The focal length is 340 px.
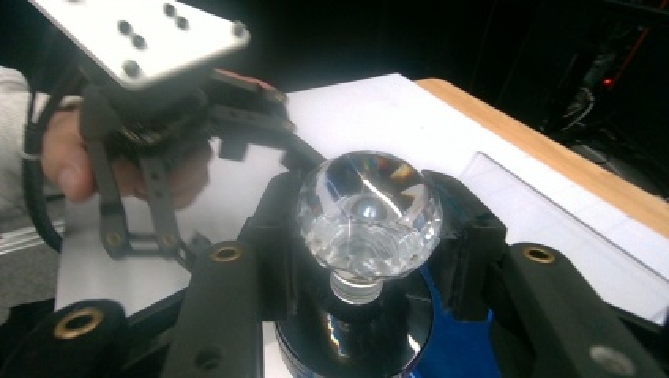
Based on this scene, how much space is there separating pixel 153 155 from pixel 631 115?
2088mm

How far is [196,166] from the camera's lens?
218 mm

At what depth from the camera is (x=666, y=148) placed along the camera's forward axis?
1.471 meters

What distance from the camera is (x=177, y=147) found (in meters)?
0.187

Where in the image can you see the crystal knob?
(370, 213)

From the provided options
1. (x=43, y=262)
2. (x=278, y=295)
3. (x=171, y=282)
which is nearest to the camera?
(x=278, y=295)

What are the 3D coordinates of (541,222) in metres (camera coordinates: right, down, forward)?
(0.137, 0.023, 0.225)

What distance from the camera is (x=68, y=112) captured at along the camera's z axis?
209mm

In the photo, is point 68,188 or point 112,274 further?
point 112,274

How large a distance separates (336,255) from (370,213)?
0.012 m

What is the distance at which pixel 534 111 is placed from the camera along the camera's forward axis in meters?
1.446

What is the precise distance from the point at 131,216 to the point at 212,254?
0.290 m

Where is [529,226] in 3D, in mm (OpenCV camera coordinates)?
(133, 25, 232)

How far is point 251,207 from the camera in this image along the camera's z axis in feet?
1.077

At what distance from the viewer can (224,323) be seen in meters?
0.052

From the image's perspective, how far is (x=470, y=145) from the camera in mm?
435

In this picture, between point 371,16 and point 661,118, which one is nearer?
point 371,16

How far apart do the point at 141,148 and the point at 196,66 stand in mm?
57
